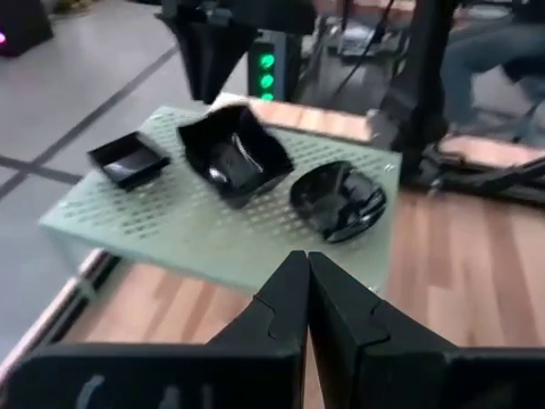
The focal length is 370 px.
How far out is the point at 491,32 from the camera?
1.693m

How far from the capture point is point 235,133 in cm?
38.4

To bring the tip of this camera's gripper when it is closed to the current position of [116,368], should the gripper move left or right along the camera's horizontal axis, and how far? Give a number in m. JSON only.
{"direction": "left", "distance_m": 0.027}

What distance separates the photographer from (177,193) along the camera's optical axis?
1.257 feet

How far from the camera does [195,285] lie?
0.480 m

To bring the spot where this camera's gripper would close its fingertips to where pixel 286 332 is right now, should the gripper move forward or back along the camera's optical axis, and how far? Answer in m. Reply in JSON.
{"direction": "back", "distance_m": 0.049}

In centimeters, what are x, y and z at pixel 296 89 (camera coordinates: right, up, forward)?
(15.9, 75.1, 240.3)

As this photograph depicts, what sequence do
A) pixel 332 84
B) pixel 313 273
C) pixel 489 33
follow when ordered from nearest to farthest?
pixel 313 273 → pixel 489 33 → pixel 332 84

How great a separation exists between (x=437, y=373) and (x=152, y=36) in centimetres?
393.0

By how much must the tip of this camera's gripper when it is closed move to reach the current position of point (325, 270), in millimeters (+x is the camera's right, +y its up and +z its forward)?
(1, 3, -18)

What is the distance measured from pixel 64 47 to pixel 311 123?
3320mm

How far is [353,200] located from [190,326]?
0.248m

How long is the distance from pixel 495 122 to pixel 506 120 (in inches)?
2.72

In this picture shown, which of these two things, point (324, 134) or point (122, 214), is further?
point (324, 134)

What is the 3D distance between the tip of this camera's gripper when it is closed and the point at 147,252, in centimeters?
25.2

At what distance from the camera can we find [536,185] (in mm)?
618

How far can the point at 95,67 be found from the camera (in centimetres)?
294.4

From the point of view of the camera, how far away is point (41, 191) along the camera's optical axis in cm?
188.5

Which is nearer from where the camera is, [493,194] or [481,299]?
[481,299]

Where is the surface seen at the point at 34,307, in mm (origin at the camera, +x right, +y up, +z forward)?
(-908, -393, 1402)

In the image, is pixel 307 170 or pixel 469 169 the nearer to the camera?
pixel 307 170

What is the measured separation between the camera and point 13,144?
216.8 cm

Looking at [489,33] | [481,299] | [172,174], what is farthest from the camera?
[489,33]

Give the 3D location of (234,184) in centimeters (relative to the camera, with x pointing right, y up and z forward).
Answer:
(-3.7, 1.9, 35.7)

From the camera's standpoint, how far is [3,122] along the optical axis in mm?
2347

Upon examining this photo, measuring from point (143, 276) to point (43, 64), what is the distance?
10.581ft

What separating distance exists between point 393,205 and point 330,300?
32.2cm
